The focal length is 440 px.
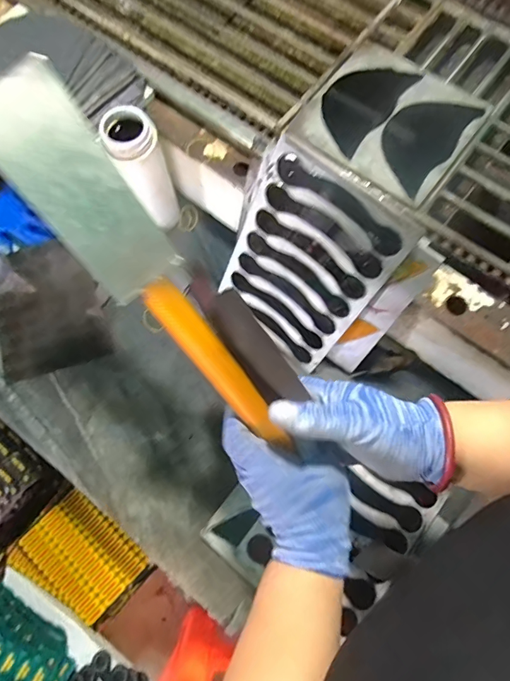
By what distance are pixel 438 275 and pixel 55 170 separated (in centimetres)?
39.7

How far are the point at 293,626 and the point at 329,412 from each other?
148 mm

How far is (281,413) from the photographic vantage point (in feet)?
1.005

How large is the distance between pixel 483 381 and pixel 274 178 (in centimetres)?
33.9

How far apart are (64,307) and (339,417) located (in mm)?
458

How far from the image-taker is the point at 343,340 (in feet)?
1.776

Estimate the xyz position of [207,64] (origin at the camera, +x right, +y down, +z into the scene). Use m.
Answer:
(-0.070, -0.405, 0.647)

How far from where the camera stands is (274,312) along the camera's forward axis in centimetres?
55.9

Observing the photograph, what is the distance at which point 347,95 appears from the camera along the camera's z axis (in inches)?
40.02

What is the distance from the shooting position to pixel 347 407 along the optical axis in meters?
0.312

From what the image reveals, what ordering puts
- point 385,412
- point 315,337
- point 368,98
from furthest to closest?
point 368,98
point 315,337
point 385,412

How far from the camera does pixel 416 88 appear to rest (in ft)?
1.901

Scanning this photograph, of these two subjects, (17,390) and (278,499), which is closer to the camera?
(278,499)

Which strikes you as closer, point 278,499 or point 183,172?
point 278,499

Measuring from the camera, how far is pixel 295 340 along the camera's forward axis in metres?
0.562

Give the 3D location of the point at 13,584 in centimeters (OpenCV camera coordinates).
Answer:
(-38.0, 38.4, 69.2)

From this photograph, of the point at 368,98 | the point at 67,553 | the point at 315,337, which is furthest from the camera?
the point at 368,98

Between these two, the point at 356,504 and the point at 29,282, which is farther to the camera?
the point at 29,282

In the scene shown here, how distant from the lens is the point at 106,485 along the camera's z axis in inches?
21.50

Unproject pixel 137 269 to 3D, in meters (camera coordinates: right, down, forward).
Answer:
(-0.099, -0.060, 0.370)

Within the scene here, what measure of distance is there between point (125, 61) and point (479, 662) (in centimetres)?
66.9

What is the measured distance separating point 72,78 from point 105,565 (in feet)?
2.325

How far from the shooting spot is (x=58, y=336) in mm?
605
